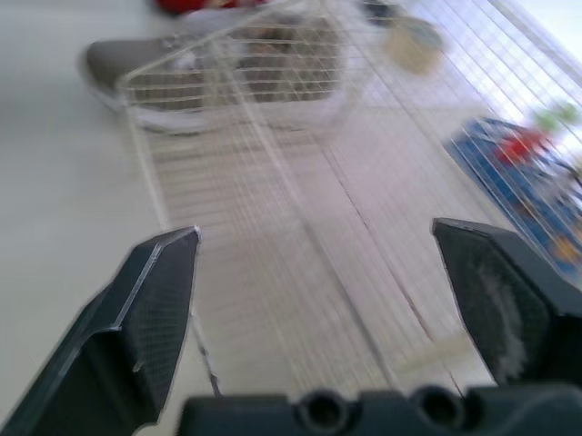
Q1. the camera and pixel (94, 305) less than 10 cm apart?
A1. Yes

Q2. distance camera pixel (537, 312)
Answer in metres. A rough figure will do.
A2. 0.06 m

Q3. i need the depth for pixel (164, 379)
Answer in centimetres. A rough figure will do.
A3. 7 cm

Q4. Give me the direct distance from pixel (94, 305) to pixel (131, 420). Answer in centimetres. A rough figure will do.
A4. 2 cm

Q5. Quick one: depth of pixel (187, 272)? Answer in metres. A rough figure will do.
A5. 0.09 m

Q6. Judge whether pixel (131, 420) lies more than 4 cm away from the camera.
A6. Yes

